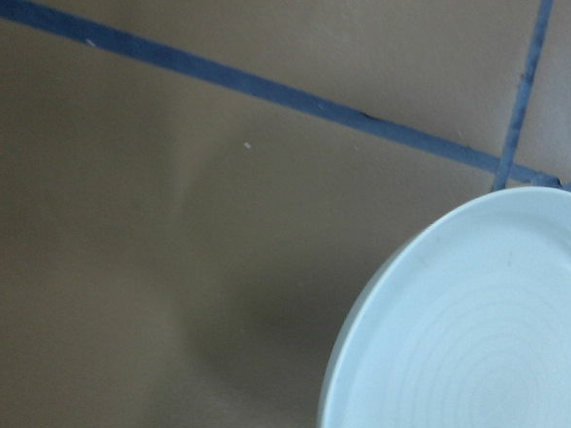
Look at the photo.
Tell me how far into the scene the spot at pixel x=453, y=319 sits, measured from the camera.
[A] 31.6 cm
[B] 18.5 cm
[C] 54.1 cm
B
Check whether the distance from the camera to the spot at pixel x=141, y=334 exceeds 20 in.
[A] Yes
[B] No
B
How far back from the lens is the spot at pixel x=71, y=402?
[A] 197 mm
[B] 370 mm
A
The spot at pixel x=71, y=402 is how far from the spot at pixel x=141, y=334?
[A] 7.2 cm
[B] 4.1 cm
B
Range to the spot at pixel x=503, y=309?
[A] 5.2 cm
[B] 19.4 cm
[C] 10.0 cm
B
